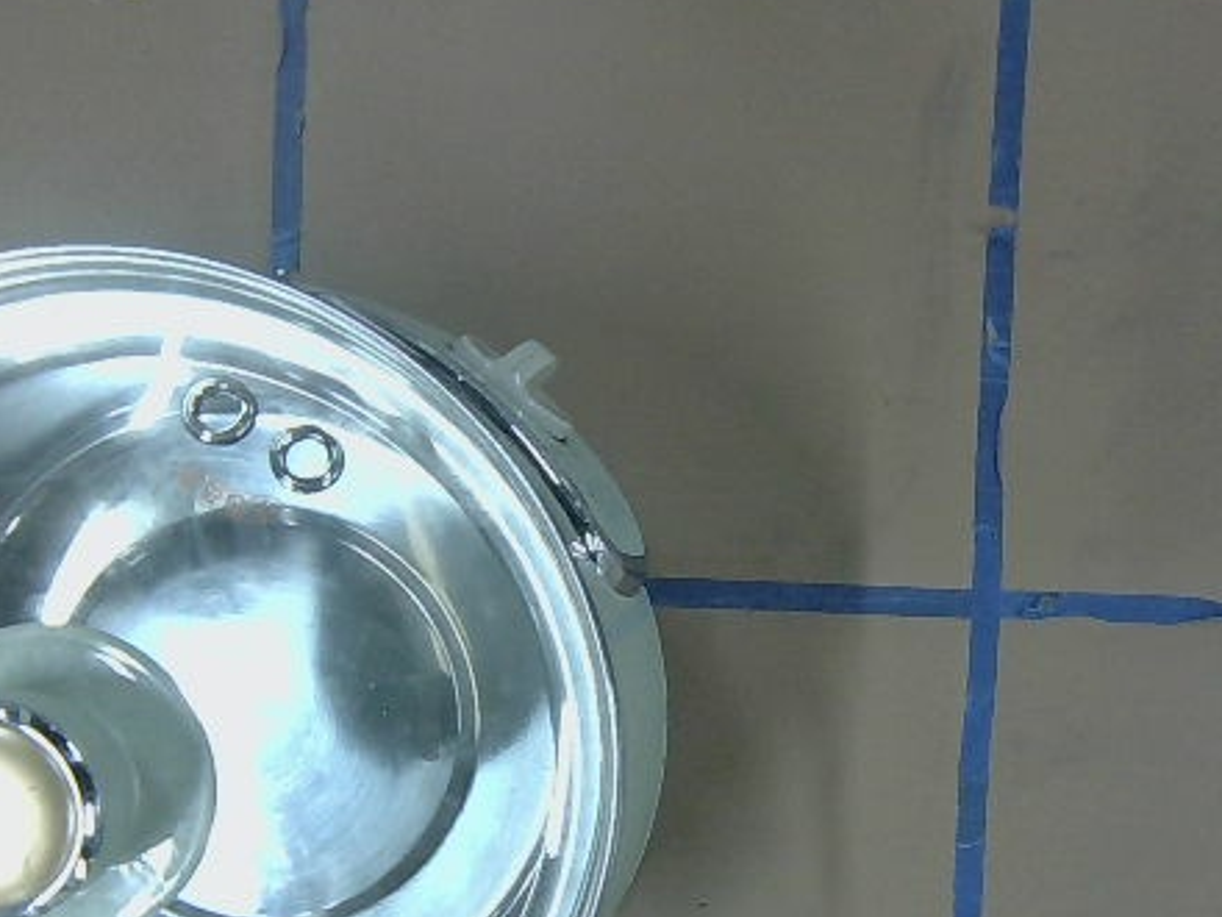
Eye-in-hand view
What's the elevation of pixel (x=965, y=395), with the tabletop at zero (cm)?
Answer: 0.0
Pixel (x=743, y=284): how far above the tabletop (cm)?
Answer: 0.0
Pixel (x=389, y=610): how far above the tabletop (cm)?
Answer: 3.9
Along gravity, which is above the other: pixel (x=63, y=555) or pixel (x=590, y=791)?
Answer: pixel (x=590, y=791)
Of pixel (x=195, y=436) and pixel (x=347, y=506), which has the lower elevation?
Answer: pixel (x=347, y=506)
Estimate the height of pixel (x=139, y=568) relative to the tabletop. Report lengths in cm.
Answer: 4.9
